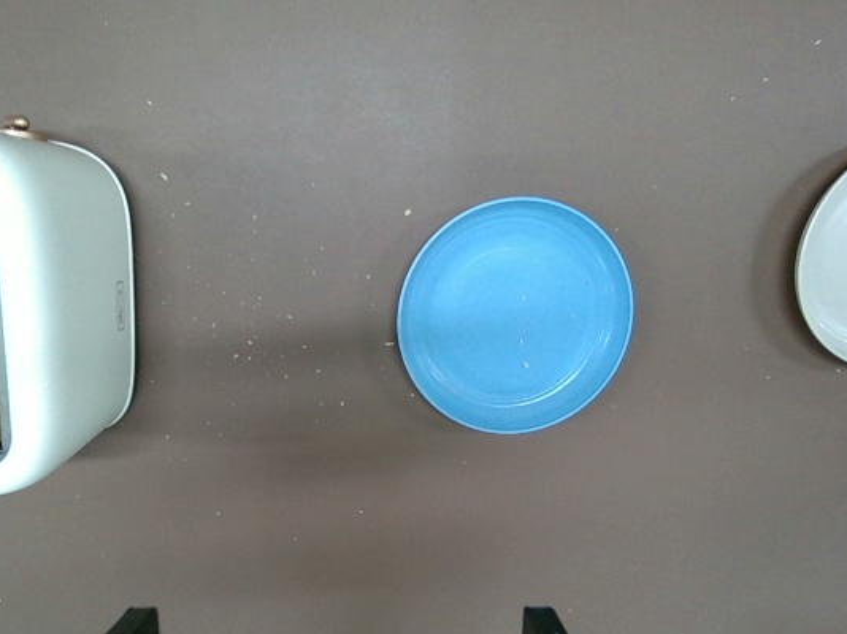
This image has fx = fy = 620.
Query: need width of the blue plate
A rough figure will do. Don't use digits.
Result: twenty centimetres
Query: Which is the more faraway one, the toaster or the blue plate?
Result: the blue plate
Query: Please give distance of the toaster at (22, 205) from the blue plate at (516, 305). A rough figure will do. Don't use digits.
Result: thirty-seven centimetres
